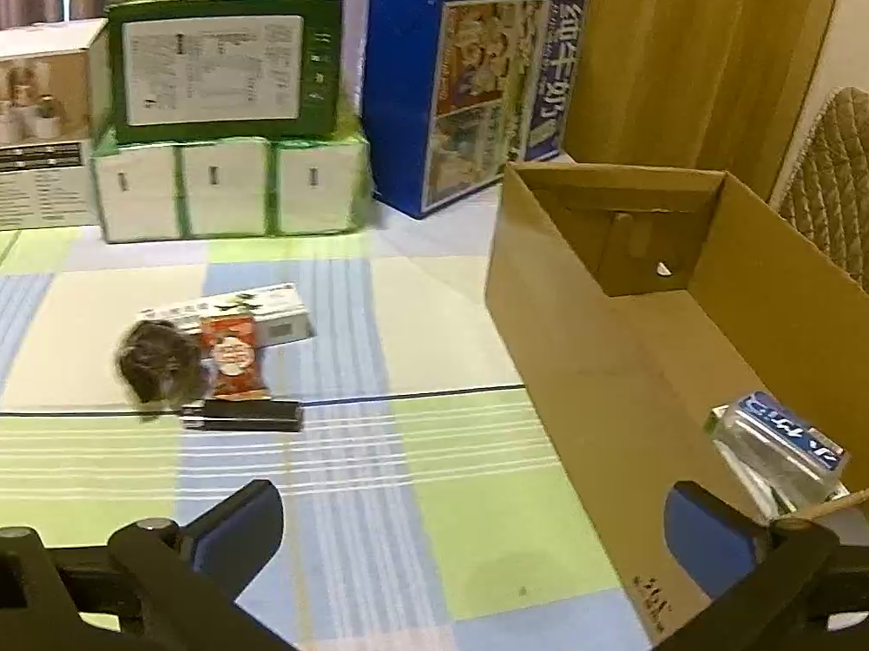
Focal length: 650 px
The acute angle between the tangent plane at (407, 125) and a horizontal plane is 89 degrees.
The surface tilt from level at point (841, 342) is 87 degrees.
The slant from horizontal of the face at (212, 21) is 88 degrees.
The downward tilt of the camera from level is 38 degrees.
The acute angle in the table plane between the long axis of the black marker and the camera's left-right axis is 5 degrees.
